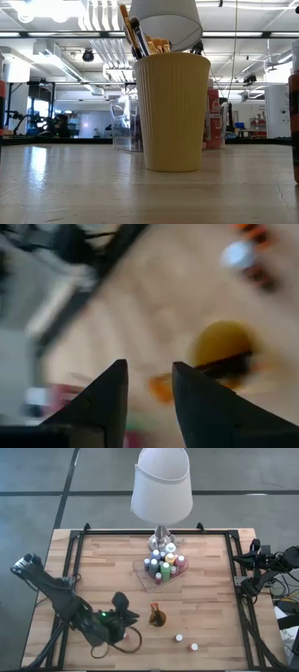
Say how far the tool tip is from the cup @ (221, 346).
A) 39.9 cm
B) 13.2 cm
C) 7.6 cm
D) 23.0 cm
D
